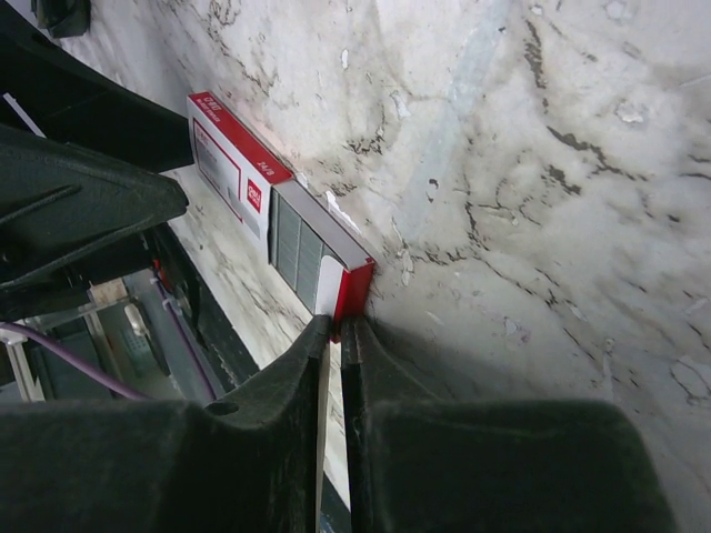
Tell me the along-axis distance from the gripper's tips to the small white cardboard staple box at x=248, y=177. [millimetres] 46 mm
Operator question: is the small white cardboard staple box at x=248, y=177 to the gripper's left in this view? Yes
